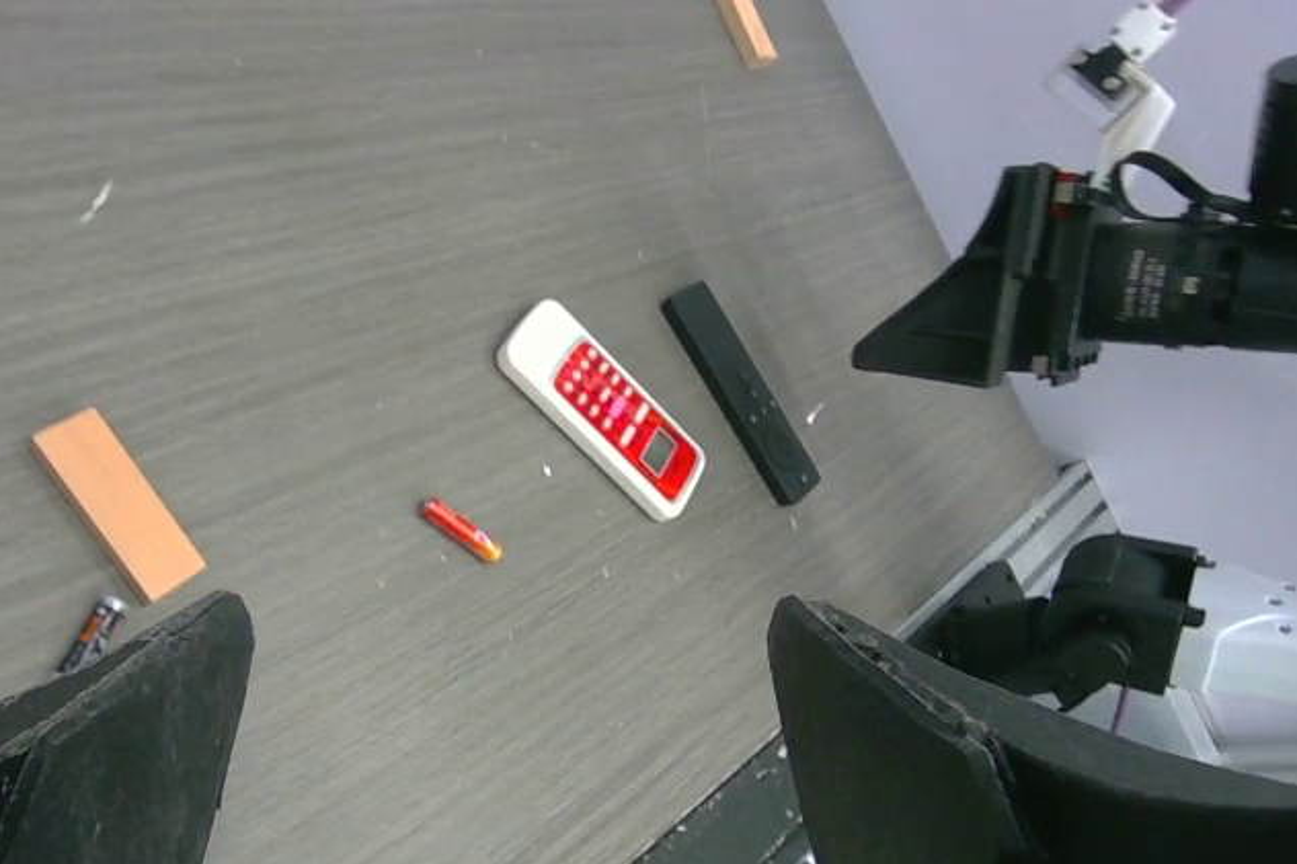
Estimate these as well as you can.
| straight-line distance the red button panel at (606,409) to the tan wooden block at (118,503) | 249 millimeters |
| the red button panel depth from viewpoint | 480 millimeters |
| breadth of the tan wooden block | 27 millimeters |
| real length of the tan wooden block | 77 millimeters |
